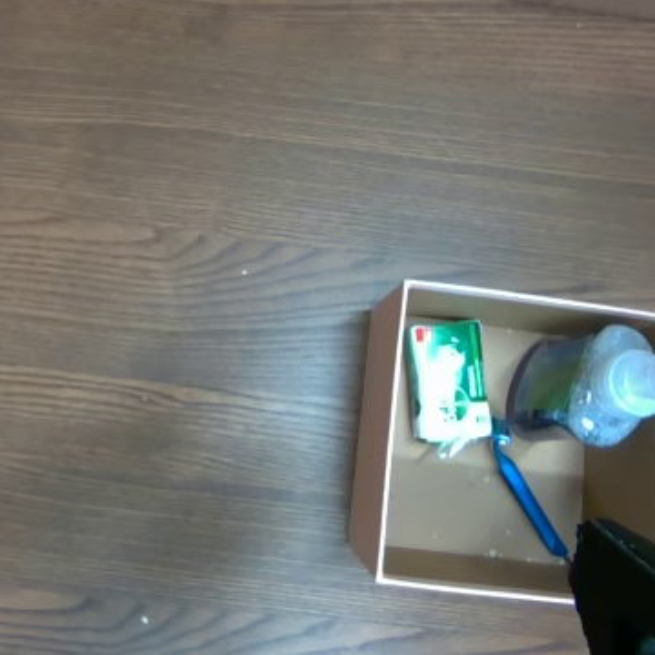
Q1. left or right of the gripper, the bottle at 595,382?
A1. Right.

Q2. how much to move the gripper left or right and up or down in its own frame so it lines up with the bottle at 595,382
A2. Right by 7.5 in; down by 4.6 in.

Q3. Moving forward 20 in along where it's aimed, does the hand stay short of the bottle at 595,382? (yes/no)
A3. No.

